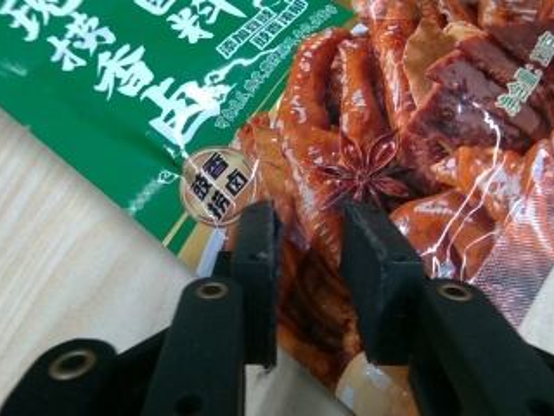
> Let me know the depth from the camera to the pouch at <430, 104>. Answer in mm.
I'd say 120 millimeters.
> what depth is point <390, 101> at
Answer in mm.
122 millimeters, roughly.
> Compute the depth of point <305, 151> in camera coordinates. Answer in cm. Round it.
Estimated at 12 centimeters.
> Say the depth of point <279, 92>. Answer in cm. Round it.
13 centimeters.
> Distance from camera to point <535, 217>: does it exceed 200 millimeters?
no
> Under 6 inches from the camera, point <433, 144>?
yes
